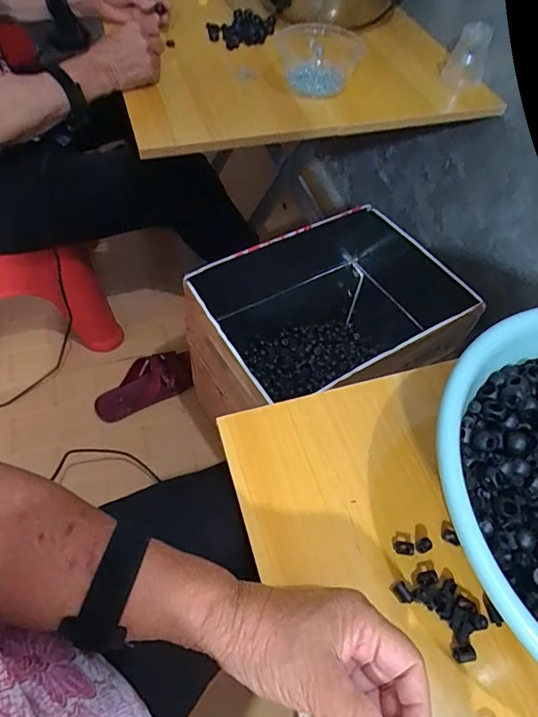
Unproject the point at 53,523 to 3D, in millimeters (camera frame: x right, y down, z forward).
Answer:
(-117, 90, 250)

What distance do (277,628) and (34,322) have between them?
3.140 feet

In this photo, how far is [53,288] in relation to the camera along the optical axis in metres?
0.81

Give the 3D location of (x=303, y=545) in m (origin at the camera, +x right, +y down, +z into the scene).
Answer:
(0.027, 0.145, 0.357)

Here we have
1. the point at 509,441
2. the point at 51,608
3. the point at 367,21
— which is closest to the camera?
the point at 51,608

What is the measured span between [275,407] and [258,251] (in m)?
0.38

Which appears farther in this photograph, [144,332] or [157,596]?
[144,332]

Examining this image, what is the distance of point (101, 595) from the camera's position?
0.40 metres

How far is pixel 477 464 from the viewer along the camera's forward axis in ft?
1.12

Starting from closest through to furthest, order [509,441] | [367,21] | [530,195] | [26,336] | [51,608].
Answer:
[51,608], [509,441], [530,195], [367,21], [26,336]

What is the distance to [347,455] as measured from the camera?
1.303ft

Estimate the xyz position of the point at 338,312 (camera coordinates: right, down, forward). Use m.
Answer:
(0.156, -0.102, 1.030)

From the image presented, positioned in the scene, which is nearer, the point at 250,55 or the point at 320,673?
the point at 320,673

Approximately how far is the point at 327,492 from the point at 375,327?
71.9 centimetres

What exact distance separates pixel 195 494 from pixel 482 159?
788 mm

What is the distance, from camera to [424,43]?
922 mm

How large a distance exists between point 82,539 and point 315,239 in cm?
65.1

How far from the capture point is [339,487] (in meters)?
0.38

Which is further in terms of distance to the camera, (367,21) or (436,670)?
(367,21)

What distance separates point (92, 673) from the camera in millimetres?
269

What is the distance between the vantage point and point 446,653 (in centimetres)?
31.8

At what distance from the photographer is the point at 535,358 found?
15.53 inches

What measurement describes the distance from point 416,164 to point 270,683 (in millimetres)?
1037
